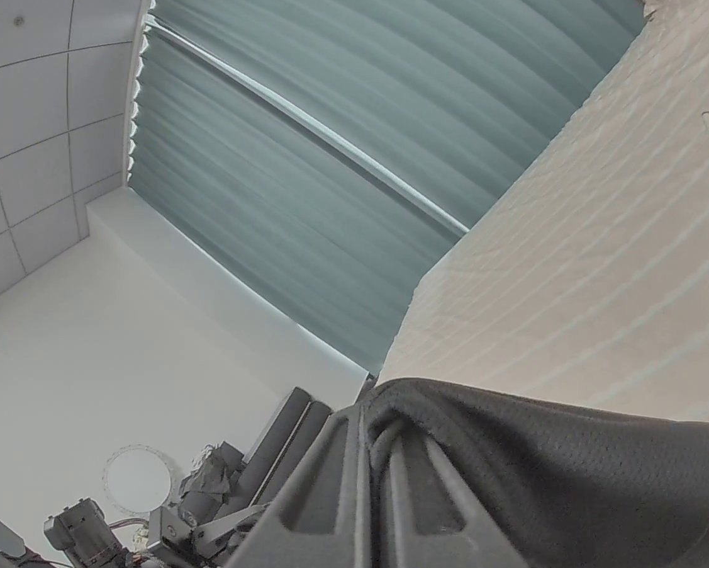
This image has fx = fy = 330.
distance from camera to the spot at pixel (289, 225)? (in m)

2.18 m, roughly.

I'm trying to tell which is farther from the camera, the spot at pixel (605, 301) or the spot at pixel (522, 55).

The spot at pixel (522, 55), by depth.

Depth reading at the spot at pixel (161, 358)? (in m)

Roughly 2.37 m from the viewpoint.

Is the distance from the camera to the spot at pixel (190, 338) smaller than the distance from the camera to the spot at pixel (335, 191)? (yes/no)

No

